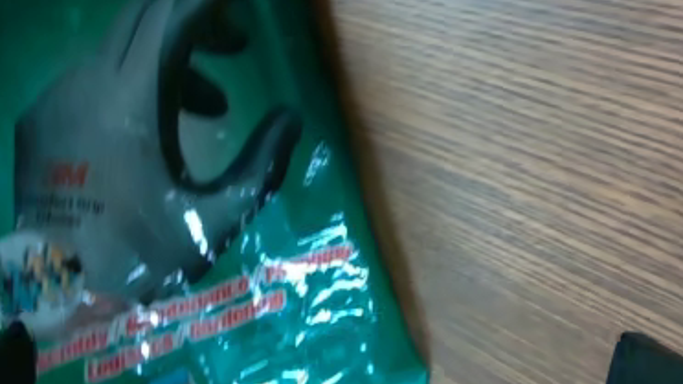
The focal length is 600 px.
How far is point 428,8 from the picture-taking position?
169mm

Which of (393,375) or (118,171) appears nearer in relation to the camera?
(118,171)

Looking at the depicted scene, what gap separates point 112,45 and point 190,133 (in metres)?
0.036

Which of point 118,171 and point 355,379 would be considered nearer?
point 118,171

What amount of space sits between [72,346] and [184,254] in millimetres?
49

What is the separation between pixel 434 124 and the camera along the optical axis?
0.183 m

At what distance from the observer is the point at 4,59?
172 mm

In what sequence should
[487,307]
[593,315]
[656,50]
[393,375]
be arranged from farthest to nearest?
1. [393,375]
2. [487,307]
3. [593,315]
4. [656,50]

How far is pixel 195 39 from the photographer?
0.184 meters

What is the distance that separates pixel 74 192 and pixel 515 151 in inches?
5.37

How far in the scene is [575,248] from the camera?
17.1 cm

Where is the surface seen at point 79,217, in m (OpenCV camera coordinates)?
(-0.085, 0.008, 0.191)

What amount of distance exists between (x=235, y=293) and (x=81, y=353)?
0.055 meters

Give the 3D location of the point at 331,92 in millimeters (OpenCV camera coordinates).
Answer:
(-3, -34, 200)

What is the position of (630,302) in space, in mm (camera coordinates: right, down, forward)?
(78, 30, 166)

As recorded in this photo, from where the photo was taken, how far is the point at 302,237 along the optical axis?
20.9 centimetres

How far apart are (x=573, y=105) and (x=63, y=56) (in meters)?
0.148

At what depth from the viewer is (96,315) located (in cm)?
20.1

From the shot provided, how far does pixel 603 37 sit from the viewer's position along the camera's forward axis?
0.472 feet

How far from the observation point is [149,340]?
0.687ft

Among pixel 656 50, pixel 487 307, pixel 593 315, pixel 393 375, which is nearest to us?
pixel 656 50

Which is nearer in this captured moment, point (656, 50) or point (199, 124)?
point (656, 50)
